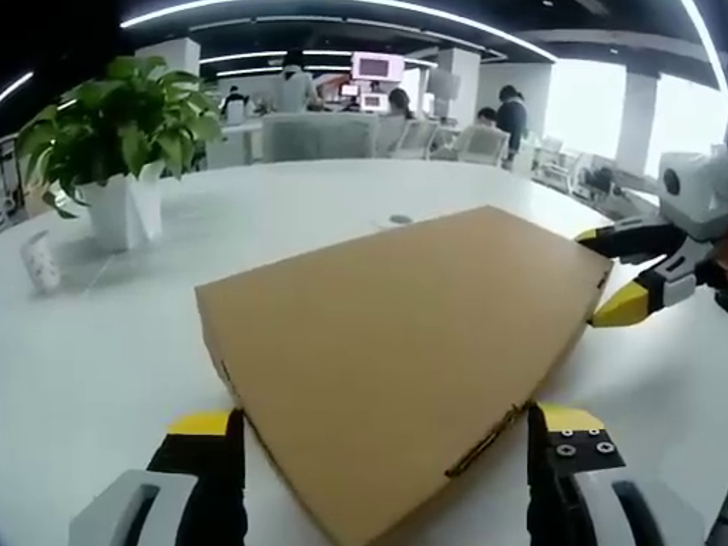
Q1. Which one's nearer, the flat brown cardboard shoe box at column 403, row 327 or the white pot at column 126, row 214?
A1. the flat brown cardboard shoe box

